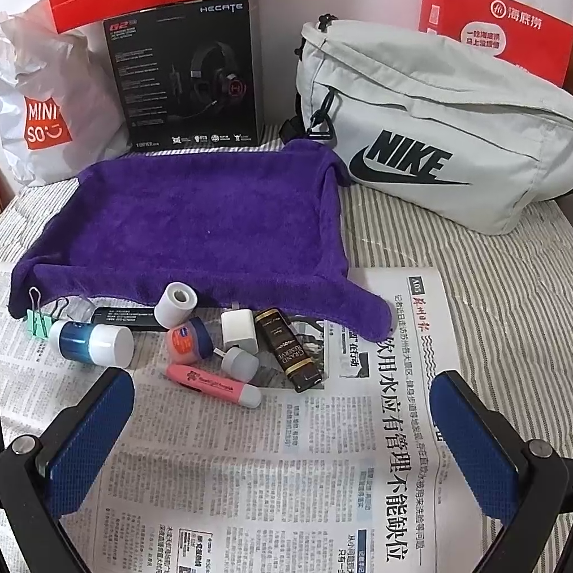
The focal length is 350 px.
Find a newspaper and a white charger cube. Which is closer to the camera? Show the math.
Newspaper: pixel (326, 503), depth ~ 19.5 cm
White charger cube: pixel (238, 330), depth ~ 26.7 cm
Depths: 19.5 < 26.7
Closer: newspaper
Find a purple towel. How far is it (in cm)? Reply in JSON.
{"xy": [245, 227], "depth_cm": 37.4}
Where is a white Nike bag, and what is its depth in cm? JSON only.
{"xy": [433, 123], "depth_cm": 32.3}
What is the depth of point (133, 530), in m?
0.18
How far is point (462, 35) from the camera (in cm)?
33.4
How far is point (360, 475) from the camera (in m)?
0.20
